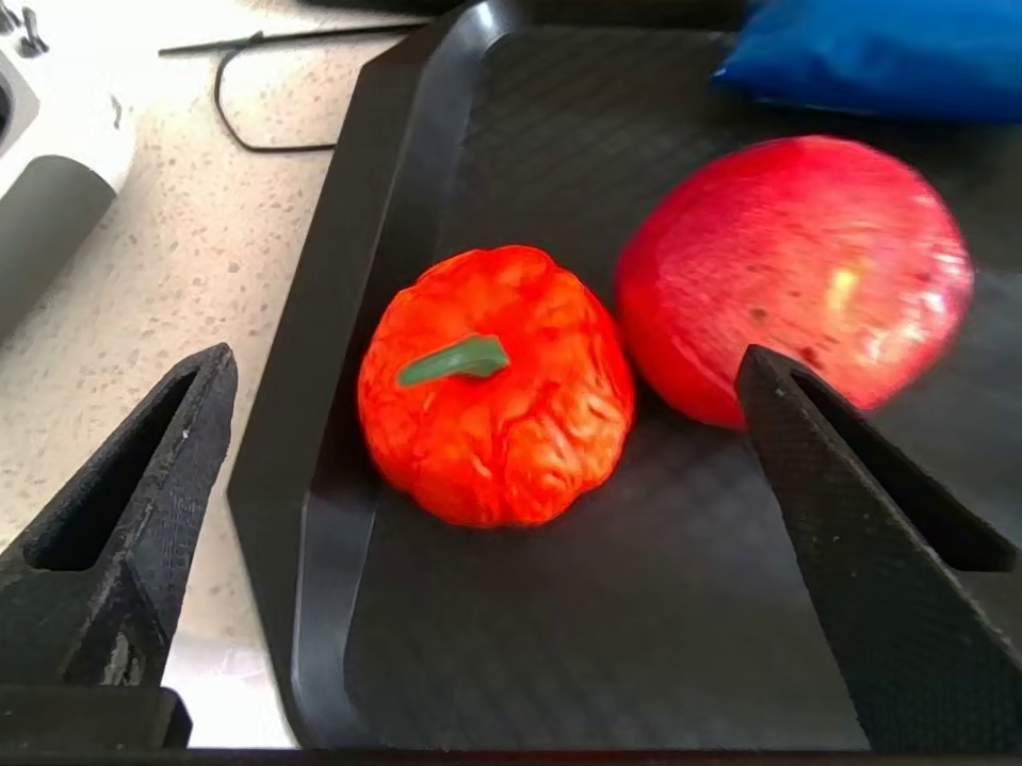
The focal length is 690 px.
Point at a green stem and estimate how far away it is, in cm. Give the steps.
Position in the image: (471, 357)
Endpoints: (407, 365), (505, 353)
Size in pixels = √((505 − 407)² + (365 − 353)²) = 99 px
Actual size ≈ 2.7 cm
Depth = focal length × actual size / size in pixels = 690 × 2.7 / 99 = 18.8 cm
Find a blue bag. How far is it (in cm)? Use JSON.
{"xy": [910, 53], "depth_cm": 24.2}
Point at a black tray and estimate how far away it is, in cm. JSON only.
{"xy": [580, 628], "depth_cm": 21.2}
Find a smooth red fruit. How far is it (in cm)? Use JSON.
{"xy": [793, 272], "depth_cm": 18.1}
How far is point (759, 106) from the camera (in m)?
0.282
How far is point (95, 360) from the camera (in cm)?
28.7
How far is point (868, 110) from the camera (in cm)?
26.6
